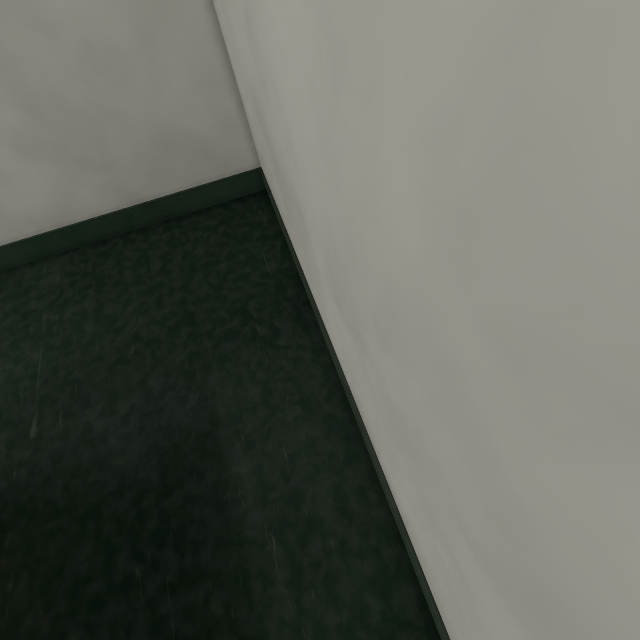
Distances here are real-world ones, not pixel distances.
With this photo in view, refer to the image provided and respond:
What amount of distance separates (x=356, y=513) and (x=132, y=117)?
5.135ft

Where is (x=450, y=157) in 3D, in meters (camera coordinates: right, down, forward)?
(0.053, -0.065, 0.108)

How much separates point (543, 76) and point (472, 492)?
0.239 meters

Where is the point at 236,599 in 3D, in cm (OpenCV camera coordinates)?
(-22.8, 76.2, 73.0)

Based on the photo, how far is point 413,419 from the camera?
28.4 centimetres

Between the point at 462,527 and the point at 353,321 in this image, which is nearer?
the point at 462,527

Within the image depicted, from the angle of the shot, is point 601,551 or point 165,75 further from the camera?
point 165,75

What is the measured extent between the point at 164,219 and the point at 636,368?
165.7 cm

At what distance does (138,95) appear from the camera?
953 mm

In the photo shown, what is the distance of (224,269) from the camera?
3.986ft

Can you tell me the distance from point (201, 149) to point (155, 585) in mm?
1547

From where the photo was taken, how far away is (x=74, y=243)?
1321 mm

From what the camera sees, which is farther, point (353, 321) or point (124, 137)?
point (124, 137)

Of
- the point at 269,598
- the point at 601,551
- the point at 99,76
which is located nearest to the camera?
the point at 601,551

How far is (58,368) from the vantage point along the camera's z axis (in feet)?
3.507

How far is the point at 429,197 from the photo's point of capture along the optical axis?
130 millimetres

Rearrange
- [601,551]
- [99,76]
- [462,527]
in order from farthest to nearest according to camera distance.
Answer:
[99,76] → [462,527] → [601,551]

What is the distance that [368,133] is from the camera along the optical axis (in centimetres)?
16.6

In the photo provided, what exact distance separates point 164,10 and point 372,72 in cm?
116.4

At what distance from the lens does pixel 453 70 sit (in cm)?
9.3

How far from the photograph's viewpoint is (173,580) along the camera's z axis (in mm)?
758

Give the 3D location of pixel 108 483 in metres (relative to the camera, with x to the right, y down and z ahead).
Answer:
(-0.693, 0.535, 0.877)

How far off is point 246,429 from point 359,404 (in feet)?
1.405
